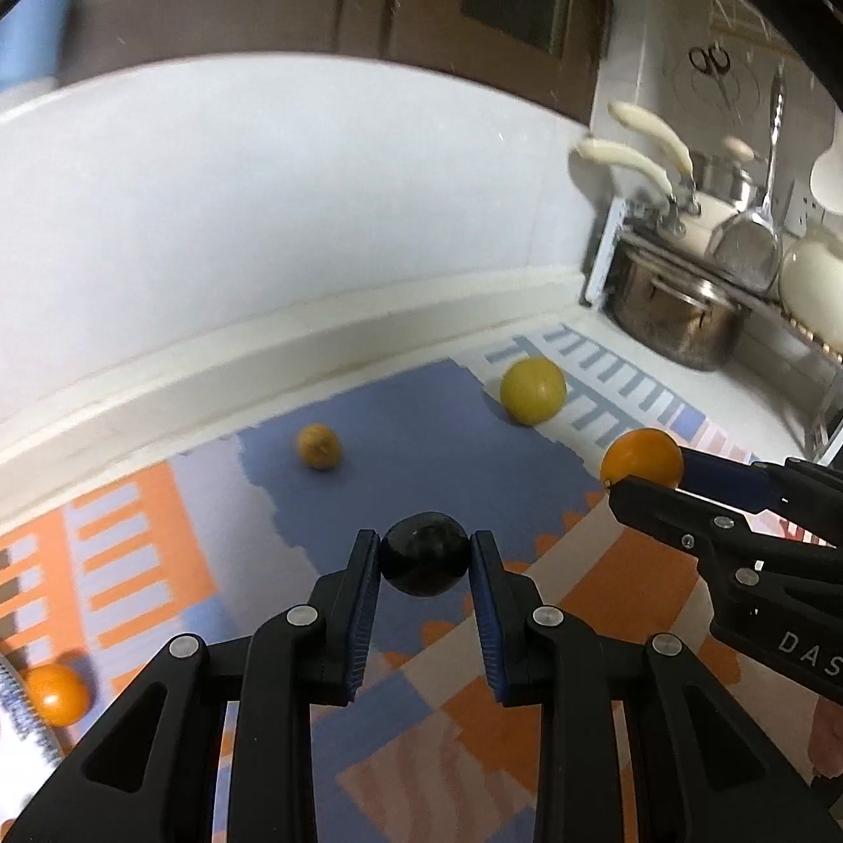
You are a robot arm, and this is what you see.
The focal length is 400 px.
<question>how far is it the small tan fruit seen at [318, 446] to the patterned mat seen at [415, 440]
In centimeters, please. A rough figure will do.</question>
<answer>7 centimeters</answer>
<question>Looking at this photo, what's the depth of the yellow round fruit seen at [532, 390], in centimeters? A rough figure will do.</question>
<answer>27 centimeters</answer>
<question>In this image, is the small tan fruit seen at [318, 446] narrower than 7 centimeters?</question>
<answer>Yes</answer>
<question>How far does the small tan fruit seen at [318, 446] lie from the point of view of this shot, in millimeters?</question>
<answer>227 millimeters</answer>
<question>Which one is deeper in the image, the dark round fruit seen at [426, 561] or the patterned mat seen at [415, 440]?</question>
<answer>The patterned mat</answer>
